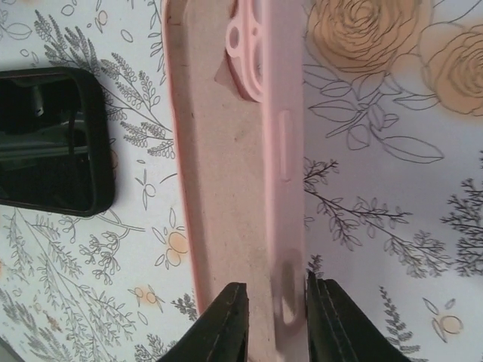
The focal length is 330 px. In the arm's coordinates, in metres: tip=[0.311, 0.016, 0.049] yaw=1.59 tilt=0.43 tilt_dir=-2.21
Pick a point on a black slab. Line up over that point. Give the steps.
Black slab: at (27, 139)
Where the gripper would land: (319, 247)
Gap right in the image ≈ -0.165 m
Gap up in the image ≈ 0.045 m
Image right, in the arm's axes = (cos(yaw), sin(yaw)) = (cos(1.59), sin(1.59)) = (-0.019, 1.000)
Image up, in the arm's axes = (-sin(yaw), cos(yaw)) = (-1.000, -0.019)
Move = gap right × image right + gap up × image up = -0.165 × (-0.019, 1.000) + 0.045 × (-1.000, -0.019) = (-0.042, -0.166) m
New position = tip + move = (0.311, 0.016) + (-0.042, -0.166) = (0.269, -0.150) m
Distance to move = √((-0.042)² + (-0.166)²) = 0.171 m
Lined up before the move (within 0.02 m)? 0.171 ≥ 0.02, so no
